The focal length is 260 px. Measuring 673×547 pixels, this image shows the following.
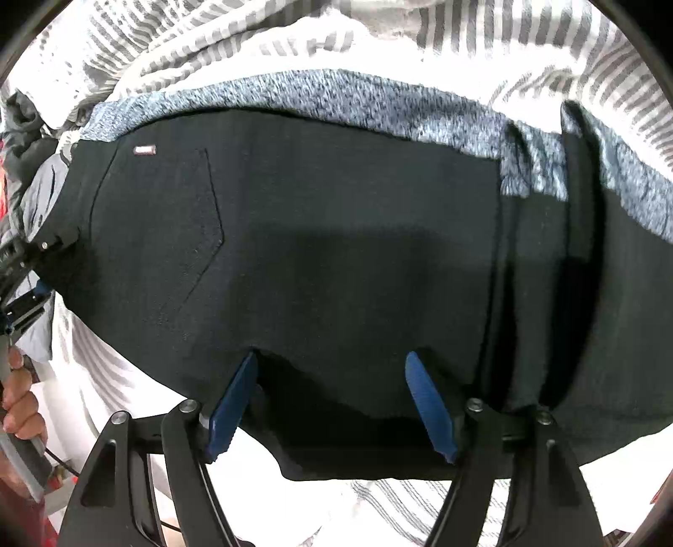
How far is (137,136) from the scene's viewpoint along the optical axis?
0.410ft

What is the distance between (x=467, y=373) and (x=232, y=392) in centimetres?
10.6

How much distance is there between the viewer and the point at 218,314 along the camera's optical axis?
4.69 inches

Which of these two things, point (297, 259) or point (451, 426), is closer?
point (451, 426)

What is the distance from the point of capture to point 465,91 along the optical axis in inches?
4.62

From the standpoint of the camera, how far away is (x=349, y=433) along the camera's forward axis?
0.12 meters

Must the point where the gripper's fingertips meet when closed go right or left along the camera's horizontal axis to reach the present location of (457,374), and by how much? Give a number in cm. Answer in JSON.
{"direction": "right", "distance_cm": 6.0}

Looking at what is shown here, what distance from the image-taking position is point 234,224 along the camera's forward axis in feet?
0.39

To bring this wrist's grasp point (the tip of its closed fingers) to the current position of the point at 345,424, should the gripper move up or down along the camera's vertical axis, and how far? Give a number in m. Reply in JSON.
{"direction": "down", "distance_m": 0.032}

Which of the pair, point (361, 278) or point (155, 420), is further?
point (361, 278)

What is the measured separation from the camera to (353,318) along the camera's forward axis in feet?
0.38

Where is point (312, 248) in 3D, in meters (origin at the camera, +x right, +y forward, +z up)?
(-0.009, 0.118, 0.017)

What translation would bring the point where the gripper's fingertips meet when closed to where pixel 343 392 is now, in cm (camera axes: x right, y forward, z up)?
(0.4, -1.3, -1.4)

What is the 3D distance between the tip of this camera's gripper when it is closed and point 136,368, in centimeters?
13.4

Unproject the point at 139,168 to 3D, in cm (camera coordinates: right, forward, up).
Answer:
(-13.0, 12.6, 7.8)

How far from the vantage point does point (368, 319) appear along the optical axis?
0.377ft

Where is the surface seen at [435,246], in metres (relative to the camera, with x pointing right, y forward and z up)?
(0.048, 0.114, 0.018)

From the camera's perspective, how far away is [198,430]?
64 millimetres

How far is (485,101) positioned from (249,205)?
15.9 cm

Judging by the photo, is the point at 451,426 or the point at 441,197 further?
the point at 441,197

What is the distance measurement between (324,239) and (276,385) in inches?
2.87

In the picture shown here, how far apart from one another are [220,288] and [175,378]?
62mm

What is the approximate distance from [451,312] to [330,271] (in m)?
0.06

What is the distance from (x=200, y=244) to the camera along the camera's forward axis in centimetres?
12.1

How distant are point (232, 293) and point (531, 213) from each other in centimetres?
15.7
